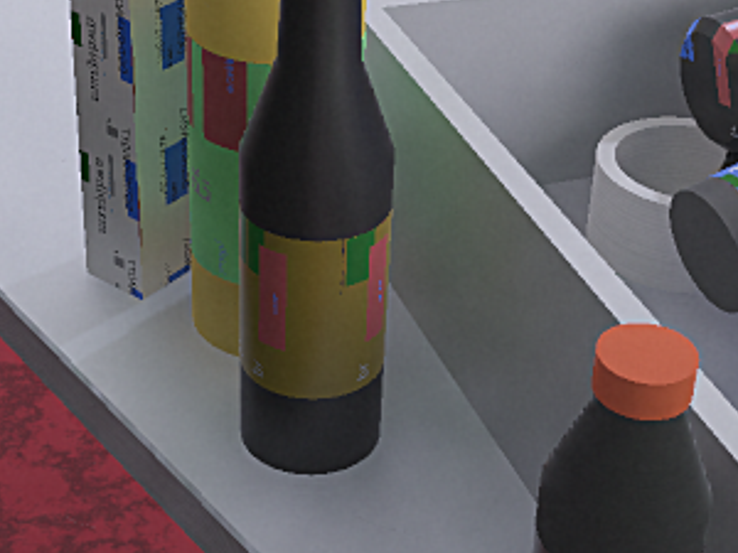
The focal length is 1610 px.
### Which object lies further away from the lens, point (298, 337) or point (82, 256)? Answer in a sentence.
That would be point (82, 256).

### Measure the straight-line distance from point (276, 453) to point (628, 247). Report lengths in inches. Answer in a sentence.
My estimate is 8.7 inches.

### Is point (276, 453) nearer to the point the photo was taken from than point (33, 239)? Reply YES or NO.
YES

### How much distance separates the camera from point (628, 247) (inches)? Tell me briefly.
Roughly 31.1 inches.

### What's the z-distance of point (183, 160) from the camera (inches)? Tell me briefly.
Looks like 29.8 inches.

